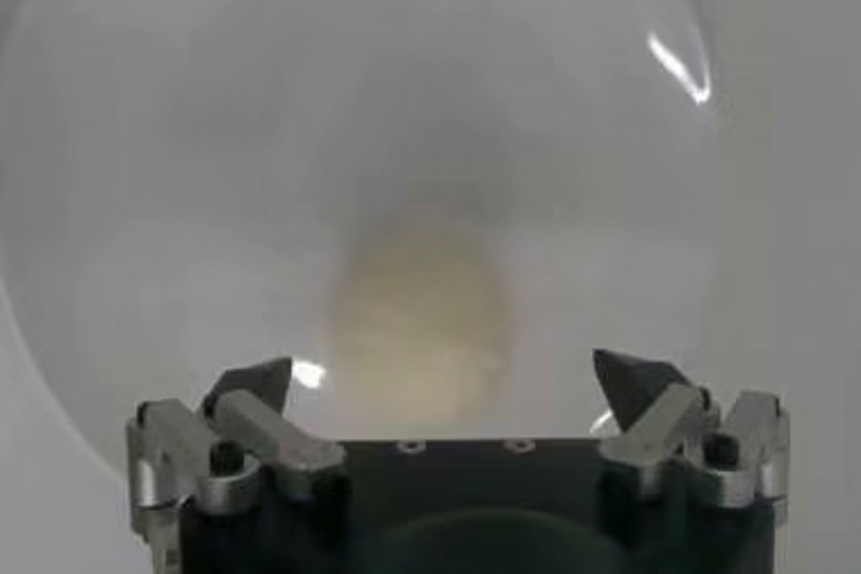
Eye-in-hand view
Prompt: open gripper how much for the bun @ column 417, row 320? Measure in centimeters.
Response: ~8.6 cm

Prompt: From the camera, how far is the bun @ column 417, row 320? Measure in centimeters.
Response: ~33.1 cm

